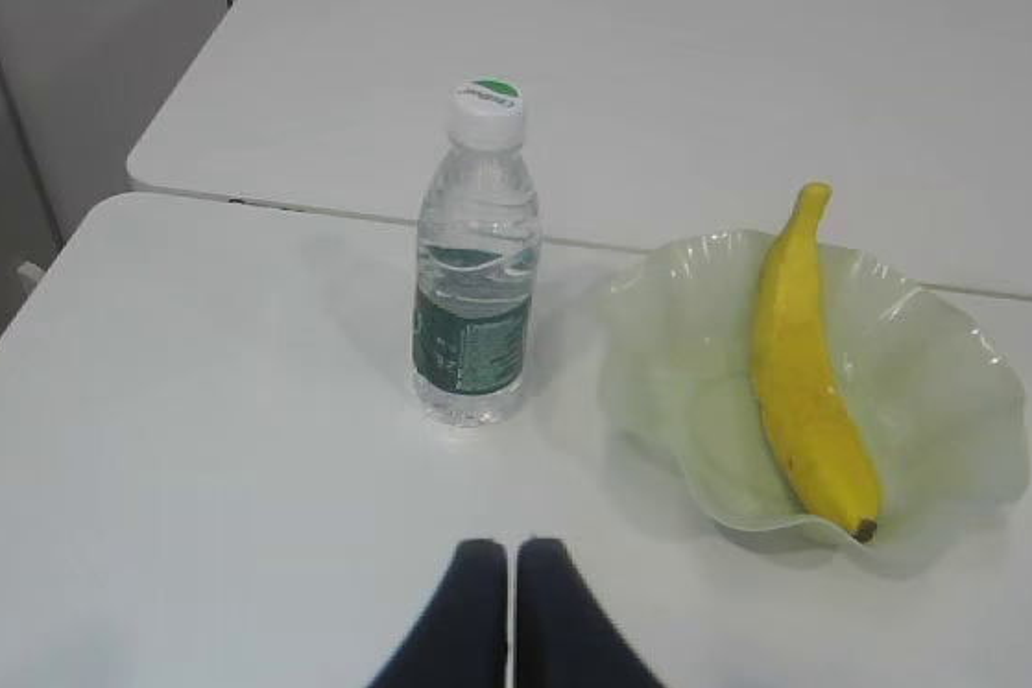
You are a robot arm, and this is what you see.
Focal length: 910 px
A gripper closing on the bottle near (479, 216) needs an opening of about 2 in.
